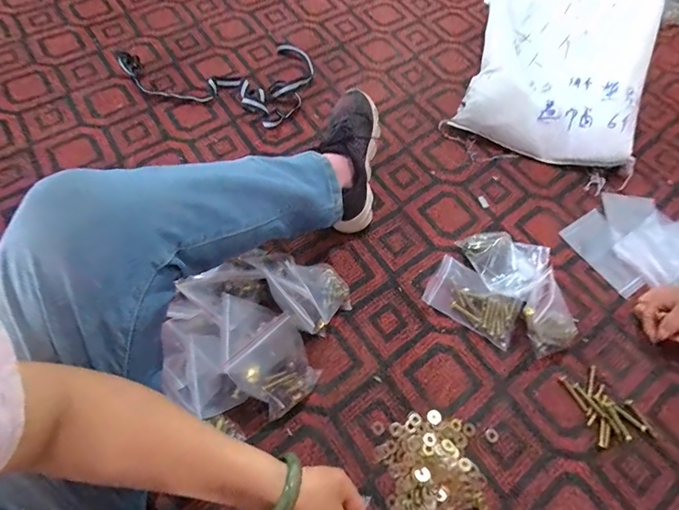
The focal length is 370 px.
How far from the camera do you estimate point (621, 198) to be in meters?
0.713

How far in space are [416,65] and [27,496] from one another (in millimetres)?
958

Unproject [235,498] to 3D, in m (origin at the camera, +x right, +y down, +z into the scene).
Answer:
(-0.095, 0.222, 0.341)

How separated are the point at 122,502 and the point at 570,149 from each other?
888mm

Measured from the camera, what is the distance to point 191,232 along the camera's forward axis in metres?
0.396

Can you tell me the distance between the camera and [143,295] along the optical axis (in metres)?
0.353

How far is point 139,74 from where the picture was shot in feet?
2.710

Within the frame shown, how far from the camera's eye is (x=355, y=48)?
2.899 feet

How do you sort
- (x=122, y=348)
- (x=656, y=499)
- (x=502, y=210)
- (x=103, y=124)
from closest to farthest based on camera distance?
(x=122, y=348) < (x=656, y=499) < (x=502, y=210) < (x=103, y=124)

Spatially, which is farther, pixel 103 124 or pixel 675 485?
pixel 103 124

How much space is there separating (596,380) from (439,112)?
575 millimetres

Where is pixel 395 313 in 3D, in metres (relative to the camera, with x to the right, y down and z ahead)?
(0.090, 0.094, 0.600)

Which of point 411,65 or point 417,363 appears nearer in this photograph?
point 417,363

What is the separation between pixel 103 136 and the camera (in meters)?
0.795

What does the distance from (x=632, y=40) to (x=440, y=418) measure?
0.809 meters

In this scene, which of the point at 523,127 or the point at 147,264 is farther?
the point at 523,127

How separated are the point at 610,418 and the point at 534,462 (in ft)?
0.429

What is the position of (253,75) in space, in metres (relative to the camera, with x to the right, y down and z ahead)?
(-0.178, -0.368, 0.768)

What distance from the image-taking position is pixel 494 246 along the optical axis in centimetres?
61.3

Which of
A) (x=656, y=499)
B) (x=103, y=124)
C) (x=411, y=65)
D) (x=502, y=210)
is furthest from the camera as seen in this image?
(x=411, y=65)

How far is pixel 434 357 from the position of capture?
1.865 ft

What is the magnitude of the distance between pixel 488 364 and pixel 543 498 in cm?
17.9

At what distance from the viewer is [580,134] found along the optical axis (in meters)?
0.714
